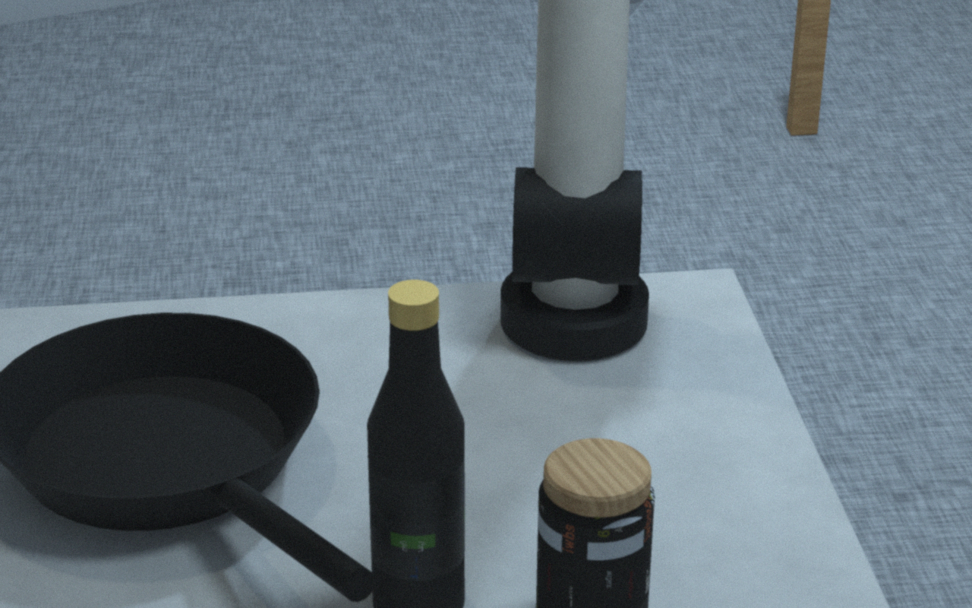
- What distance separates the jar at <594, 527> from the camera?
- 1.16 meters
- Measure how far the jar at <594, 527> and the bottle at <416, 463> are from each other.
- 0.11 meters
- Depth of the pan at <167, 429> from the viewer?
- 1.42 meters
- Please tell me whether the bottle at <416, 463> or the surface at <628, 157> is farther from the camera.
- The surface at <628, 157>
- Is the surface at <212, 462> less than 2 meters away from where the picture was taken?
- Yep
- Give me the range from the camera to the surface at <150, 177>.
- 3.51 meters
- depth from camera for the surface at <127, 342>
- 1.48 meters
